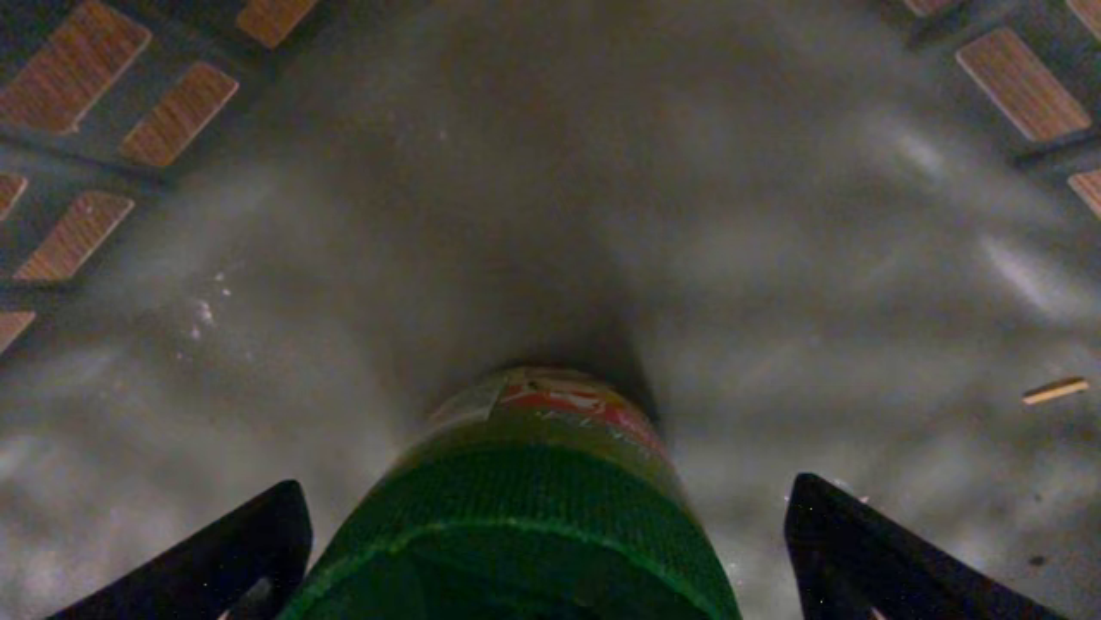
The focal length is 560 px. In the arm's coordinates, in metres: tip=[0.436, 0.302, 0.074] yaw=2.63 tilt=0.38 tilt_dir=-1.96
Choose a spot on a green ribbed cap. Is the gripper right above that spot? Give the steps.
Green ribbed cap: pixel (523, 534)
Going straight down, the gripper lands at: (546, 509)
Offset right in the picture ≈ -0.001 m
Offset up in the picture ≈ 0.011 m, ignoring height (the point only appears below the landing spot because of the viewpoint)
Picture right, in the arm's axes = (cos(yaw), sin(yaw)) = (cos(2.63), sin(2.63)) = (-0.872, 0.490)
Picture up, in the arm's axes = (-sin(yaw), cos(yaw)) = (-0.490, -0.872)
Move = offset right × picture right + offset up × picture up = -0.001 × (-0.872, 0.490) + 0.011 × (-0.490, -0.872) = (-0.005, -0.010) m
New position = tip + move = (0.436, 0.302) + (-0.005, -0.010) = (0.431, 0.292) m
Length of the move = √((-0.005)² + (-0.010)²) = 0.011 m
Lined up (within 0.02 m)? 0.011 < 0.02, so yes
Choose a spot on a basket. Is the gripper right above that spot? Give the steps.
Basket: pixel (776, 224)
Going straight down, the gripper lands at: (546, 509)
Offset right in the picture ≈ 0.054 m
Offset up in the picture ≈ 0.052 m
Picture right, in the arm's axes = (cos(yaw), sin(yaw)) = (cos(2.63), sin(2.63)) = (-0.872, 0.490)
Picture up, in the arm's axes = (-sin(yaw), cos(yaw)) = (-0.490, -0.872)
Move = offset right × picture right + offset up × picture up = 0.054 × (-0.872, 0.490) + 0.052 × (-0.490, -0.872) = (-0.073, -0.019) m
New position = tip + move = (0.436, 0.302) + (-0.073, -0.019) = (0.363, 0.283) m
Length of the move = √((-0.073)² + (-0.019)²) = 0.075 m
Lined up (within 0.02 m)? 0.075 ≥ 0.02, so no
